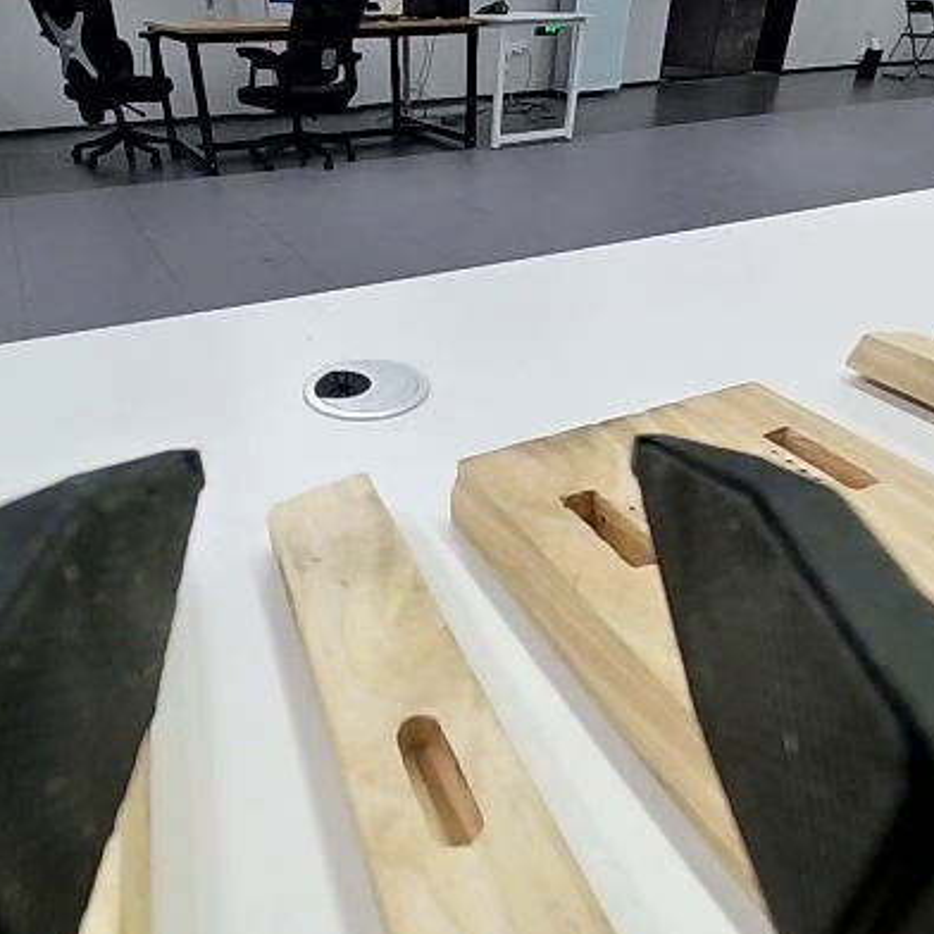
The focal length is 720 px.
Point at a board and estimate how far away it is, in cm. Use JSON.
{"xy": [480, 885], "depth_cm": 14.0}
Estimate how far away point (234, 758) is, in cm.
18.6
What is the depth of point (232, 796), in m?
0.177
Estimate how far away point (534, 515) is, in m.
0.227
